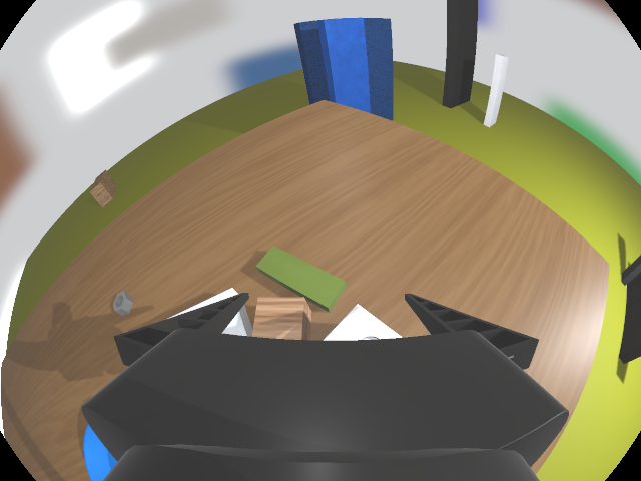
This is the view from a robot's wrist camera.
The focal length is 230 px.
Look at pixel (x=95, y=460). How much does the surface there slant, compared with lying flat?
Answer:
88 degrees
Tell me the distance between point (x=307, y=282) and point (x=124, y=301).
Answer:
28.6 cm
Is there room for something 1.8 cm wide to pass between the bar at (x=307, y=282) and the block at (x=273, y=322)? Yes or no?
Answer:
no
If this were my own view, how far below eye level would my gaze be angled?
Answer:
52 degrees
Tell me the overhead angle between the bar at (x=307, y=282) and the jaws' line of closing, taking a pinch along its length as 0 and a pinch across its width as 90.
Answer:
32 degrees
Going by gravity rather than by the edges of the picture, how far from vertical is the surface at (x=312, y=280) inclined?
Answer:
90 degrees
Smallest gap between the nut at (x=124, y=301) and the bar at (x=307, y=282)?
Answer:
22.4 cm
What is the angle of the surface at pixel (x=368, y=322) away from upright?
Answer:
90 degrees
